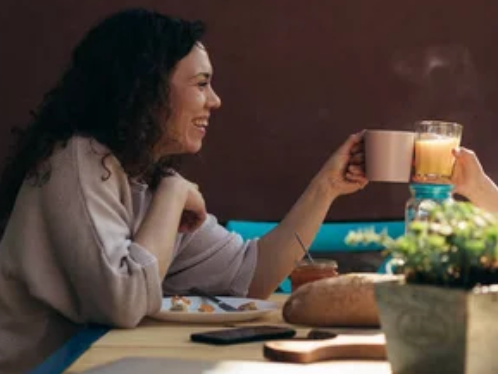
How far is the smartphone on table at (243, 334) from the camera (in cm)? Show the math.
Edge pixels: (190, 340), (295, 329)
True span ≈ 17.9 cm
Apparent span = √((295 - 190)² + (340 - 329)²) = 106 px
Focal length ≈ 1130 px
Depth = focal length · true span / apparent span = 1130 · 17.9 / 106 = 190.8 cm
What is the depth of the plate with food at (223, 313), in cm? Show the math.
Edge pixels: (158, 310), (277, 309)
True span ≈ 23.7 cm
Apparent span = √((277 - 158)² + (310 - 309)²) = 119 px
Depth = focal length · true span / apparent span = 1130 · 23.7 / 119 = 225.1 cm
